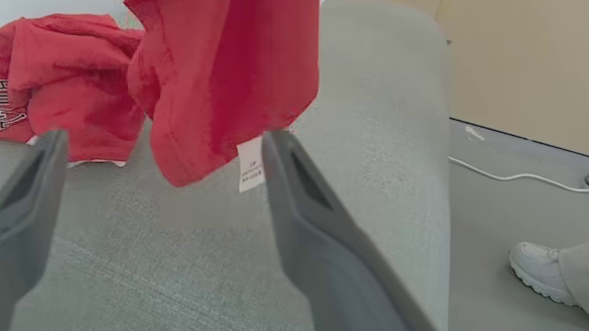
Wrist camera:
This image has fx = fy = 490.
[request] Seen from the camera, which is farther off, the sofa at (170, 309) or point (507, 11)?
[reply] point (507, 11)
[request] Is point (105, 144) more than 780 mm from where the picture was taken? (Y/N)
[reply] N
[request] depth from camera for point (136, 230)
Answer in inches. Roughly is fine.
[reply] 14 in
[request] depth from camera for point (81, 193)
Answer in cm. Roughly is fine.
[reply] 36 cm
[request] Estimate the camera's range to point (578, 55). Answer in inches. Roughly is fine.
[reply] 55 in
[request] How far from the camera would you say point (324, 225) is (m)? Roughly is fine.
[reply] 0.09 m
